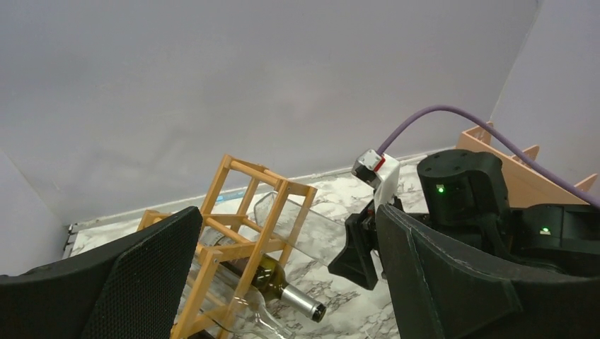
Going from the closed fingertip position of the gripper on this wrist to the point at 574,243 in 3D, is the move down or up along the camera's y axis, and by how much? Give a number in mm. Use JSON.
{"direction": "down", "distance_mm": 40}

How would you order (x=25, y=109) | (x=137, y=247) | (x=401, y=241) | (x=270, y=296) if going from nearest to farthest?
1. (x=137, y=247)
2. (x=401, y=241)
3. (x=270, y=296)
4. (x=25, y=109)

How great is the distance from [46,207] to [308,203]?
59.3 cm

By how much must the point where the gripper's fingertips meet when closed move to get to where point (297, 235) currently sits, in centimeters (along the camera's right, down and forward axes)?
(-0.1, 8.5, 36.2)

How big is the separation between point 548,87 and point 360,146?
1.591ft

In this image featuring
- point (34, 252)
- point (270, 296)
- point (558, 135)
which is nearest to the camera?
point (270, 296)

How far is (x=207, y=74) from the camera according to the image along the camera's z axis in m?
0.61

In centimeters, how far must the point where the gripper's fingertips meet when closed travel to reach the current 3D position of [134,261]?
7.5

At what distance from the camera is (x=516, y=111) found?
2.798 ft

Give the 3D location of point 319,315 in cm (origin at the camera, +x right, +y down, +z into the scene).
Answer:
(2.5, 21.5, 46.1)

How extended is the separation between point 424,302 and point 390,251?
0.04 metres

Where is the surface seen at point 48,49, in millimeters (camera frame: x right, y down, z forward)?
(-424, -208, 506)

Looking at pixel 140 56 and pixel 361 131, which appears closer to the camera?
pixel 140 56

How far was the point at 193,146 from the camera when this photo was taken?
697 millimetres

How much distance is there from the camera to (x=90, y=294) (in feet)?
0.23

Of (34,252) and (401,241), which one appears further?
(34,252)

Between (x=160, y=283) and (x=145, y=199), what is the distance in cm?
72.6

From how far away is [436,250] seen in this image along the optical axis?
0.09 meters

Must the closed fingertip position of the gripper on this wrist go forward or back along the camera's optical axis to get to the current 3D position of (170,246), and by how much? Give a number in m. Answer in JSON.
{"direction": "back", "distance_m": 0.037}

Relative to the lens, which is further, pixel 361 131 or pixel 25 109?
pixel 361 131

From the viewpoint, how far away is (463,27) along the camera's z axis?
710mm

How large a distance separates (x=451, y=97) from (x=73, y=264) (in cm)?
91.9

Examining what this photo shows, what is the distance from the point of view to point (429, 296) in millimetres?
92

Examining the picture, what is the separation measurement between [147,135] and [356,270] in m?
0.52

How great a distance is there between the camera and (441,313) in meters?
0.08

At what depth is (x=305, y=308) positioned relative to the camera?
18.33 inches

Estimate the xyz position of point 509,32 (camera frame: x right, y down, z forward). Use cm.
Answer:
(51.9, -35.2, 75.9)
